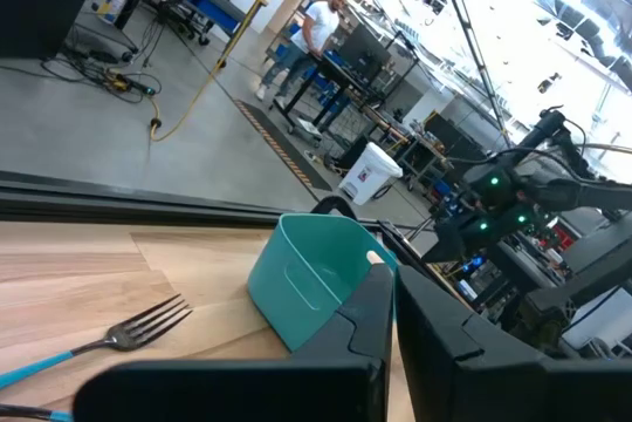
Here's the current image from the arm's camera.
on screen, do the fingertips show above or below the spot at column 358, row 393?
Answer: above
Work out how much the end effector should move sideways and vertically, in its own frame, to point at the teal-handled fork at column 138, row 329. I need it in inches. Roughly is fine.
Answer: left 6 inches / down 4 inches
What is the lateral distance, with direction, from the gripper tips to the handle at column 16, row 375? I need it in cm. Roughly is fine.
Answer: left 18 centimetres
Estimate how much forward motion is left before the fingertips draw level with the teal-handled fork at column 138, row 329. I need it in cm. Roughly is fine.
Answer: 12 centimetres
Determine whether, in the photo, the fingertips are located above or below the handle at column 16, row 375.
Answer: above
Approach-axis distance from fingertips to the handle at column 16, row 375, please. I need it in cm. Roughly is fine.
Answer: 6 centimetres
